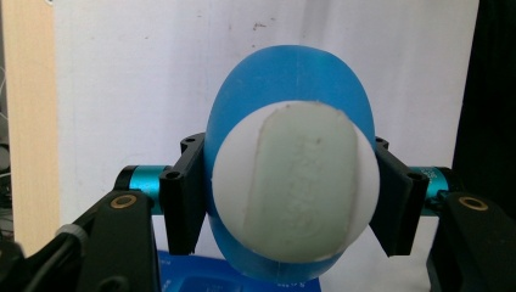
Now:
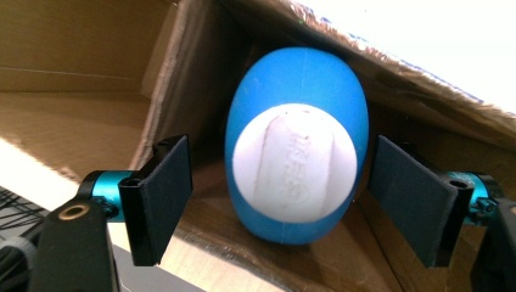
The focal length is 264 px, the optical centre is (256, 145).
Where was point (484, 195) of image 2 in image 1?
on the gripper
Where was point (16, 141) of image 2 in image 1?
out of view
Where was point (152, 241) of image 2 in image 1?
on the gripper
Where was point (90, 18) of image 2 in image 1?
out of view
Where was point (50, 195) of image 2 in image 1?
out of view
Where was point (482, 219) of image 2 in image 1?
on the gripper
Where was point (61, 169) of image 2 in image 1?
out of view
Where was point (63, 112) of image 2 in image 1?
out of view
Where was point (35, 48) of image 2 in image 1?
out of view
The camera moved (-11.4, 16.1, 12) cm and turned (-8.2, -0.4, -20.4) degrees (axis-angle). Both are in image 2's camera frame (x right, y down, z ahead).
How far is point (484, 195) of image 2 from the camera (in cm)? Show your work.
Same point in image 1: it moves with the camera, so can't triangulate
Depth ≈ 7.2 cm
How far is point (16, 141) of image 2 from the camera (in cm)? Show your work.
Same point in image 1: out of view, so can't triangulate
Depth ≈ 11.3 cm
